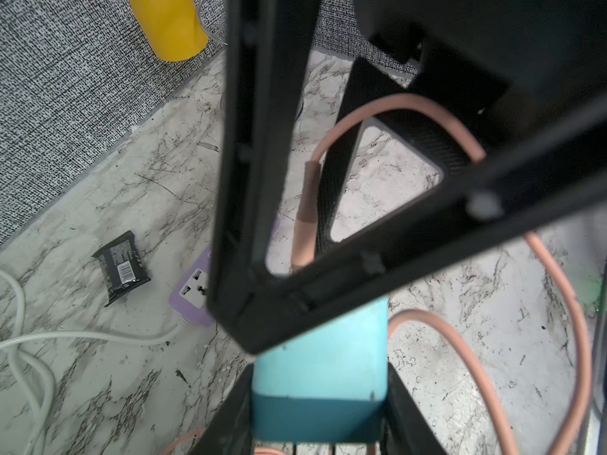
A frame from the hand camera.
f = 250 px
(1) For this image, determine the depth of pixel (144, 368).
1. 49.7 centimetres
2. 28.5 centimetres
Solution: 2
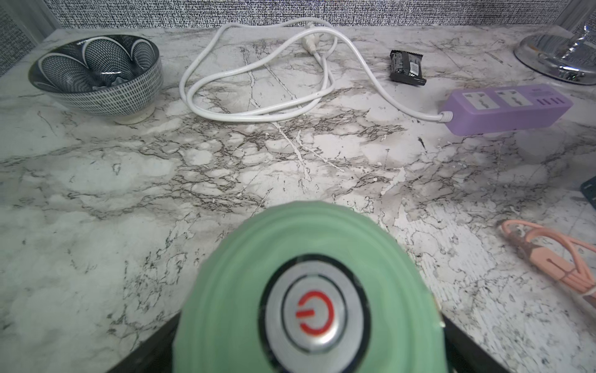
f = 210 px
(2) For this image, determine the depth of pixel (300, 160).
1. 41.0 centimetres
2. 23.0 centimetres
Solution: 2
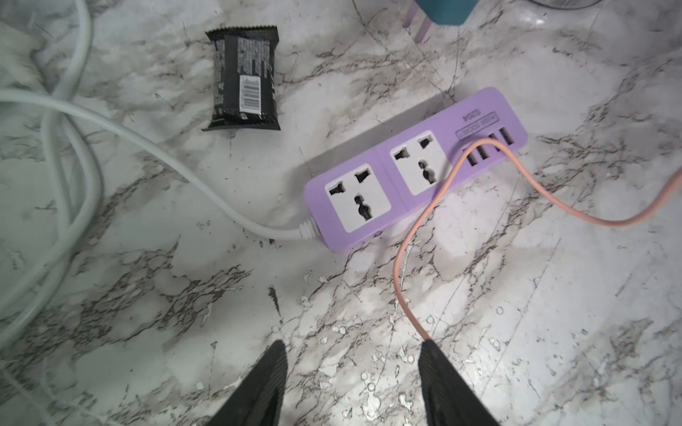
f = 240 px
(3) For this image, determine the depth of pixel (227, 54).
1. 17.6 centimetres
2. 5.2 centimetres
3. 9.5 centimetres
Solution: 1
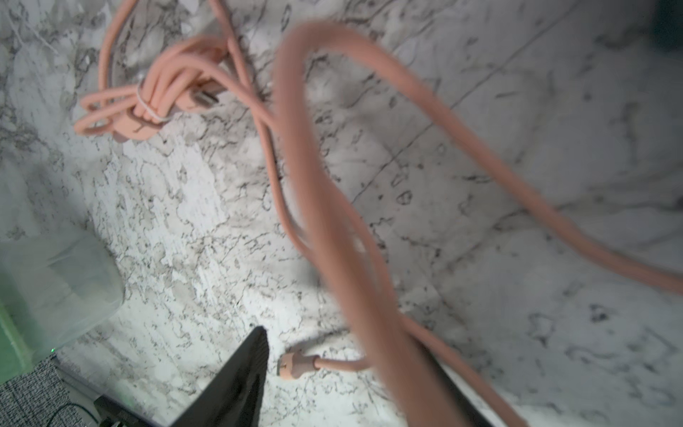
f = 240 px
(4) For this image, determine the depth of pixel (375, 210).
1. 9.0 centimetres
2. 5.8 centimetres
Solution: 1
